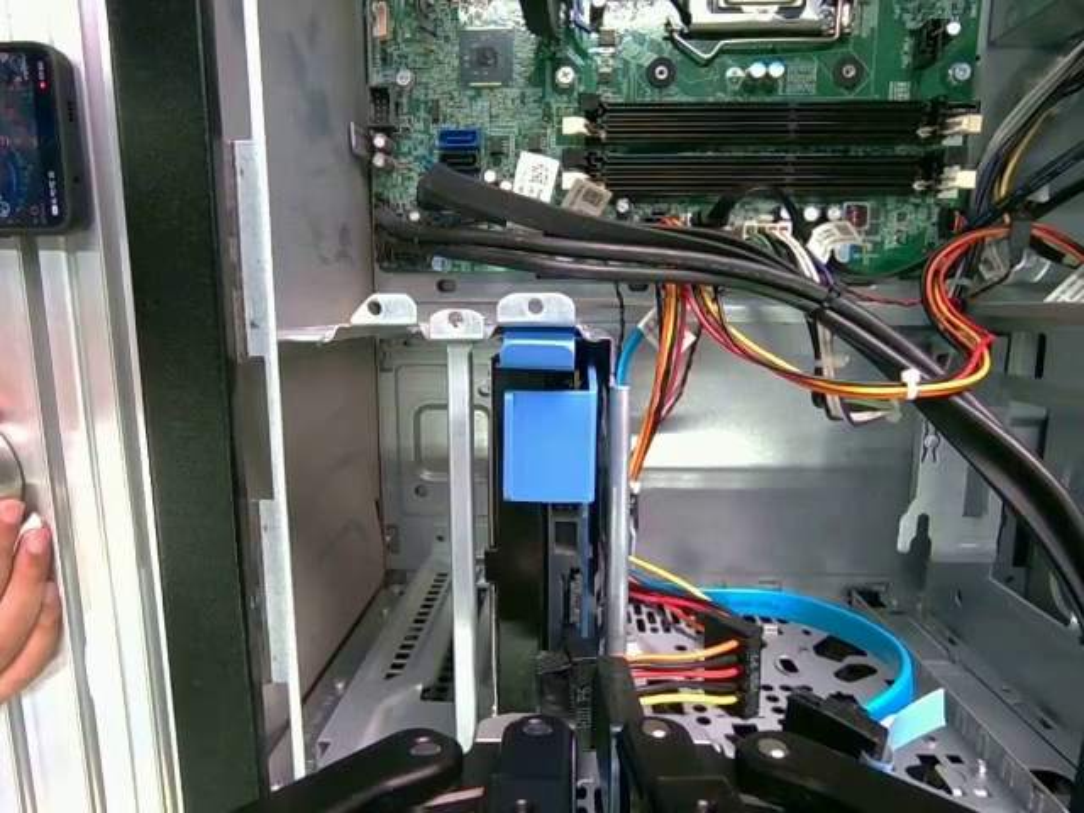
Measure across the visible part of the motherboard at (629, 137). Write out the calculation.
Physical size ~ 23.8 cm
Edges: (370, 137), (967, 137)
Size in pixels = 967 - 370 = 597 px
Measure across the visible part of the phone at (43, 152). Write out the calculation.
Physical size ~ 7.9 cm
Edges: (43, 44), (43, 232)
Size in pixels = 232 - 44 = 188 px
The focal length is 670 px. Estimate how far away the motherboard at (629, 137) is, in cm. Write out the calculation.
Depth = focal length * physical size / size in pixels = 670 * 23.8 / 597 = 26.7 cm
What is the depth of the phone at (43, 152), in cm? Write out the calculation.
Depth = focal length * physical size / size in pixels = 670 * 7.9 / 188 = 28.2 cm
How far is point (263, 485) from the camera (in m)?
0.149
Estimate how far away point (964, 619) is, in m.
0.277
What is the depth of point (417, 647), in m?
0.237
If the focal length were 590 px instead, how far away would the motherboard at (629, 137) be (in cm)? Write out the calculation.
Depth = focal length * physical size / size in pixels = 590 * 23.8 / 597 = 23.5 cm
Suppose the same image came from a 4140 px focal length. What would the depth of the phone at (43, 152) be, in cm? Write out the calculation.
Depth = focal length * physical size / size in pixels = 4140 * 7.9 / 188 = 174.0 cm
